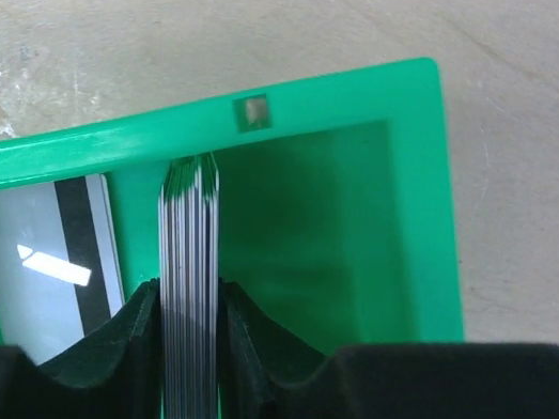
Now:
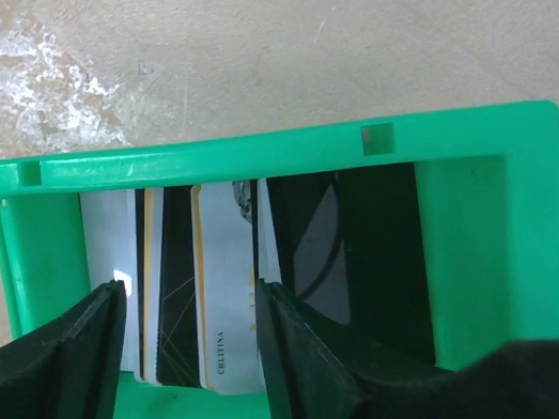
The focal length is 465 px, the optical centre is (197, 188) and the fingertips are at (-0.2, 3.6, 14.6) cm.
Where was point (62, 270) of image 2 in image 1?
out of view
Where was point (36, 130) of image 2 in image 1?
out of view
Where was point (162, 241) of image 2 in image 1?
[65, 242]
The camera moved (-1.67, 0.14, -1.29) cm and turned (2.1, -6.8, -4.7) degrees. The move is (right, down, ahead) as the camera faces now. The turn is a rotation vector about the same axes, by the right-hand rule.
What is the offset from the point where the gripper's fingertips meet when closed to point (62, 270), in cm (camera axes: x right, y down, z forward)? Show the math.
Match in image 1: out of view, so can't triangulate
Estimated depth ≈ 18.3 cm
Right of the camera = (x - centre x) * depth / focal length = (62 - 197) * 18.3 / 465 = -5.3 cm
Down from the camera = (y - centre y) * depth / focal length = (270 - 188) * 18.3 / 465 = 3.2 cm
From the fingertips = (right, down, depth) - fingertips = (-5.3, 3.2, 18.3) - (-0.2, 3.6, 14.6) = (-5.1, -0.4, 3.7) cm
Between the fingers? no
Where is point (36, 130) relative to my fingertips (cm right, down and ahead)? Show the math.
Match in image 1: out of view, so can't triangulate
Estimated depth ≈ 21.3 cm
Right of the camera = (x - centre x) * depth / focal length = (36 - 197) * 21.3 / 465 = -7.4 cm
Down from the camera = (y - centre y) * depth / focal length = (130 - 188) * 21.3 / 465 = -2.7 cm
From the fingertips = (right, down, depth) - fingertips = (-7.4, -2.7, 21.3) - (-0.2, 3.6, 14.6) = (-7.2, -6.3, 6.7) cm
Between the fingers? no
